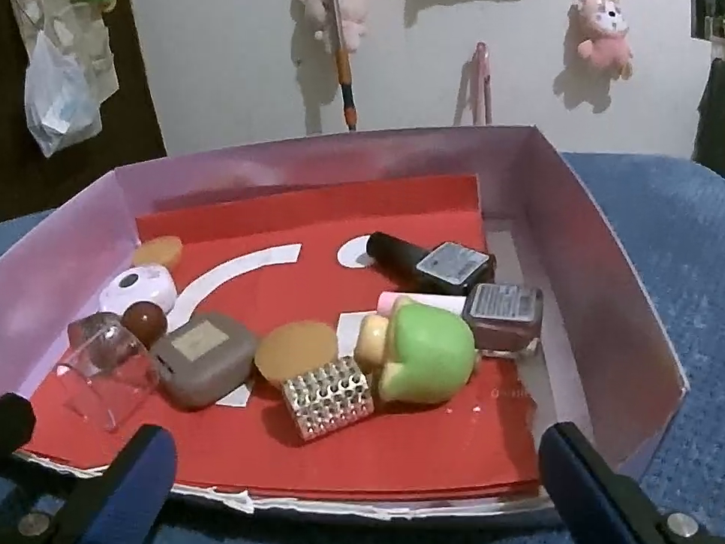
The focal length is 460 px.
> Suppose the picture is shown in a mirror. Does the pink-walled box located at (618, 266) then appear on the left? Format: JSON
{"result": "yes"}
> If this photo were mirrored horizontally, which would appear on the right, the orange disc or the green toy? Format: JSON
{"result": "the orange disc"}
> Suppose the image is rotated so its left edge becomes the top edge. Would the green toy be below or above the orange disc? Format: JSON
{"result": "below"}
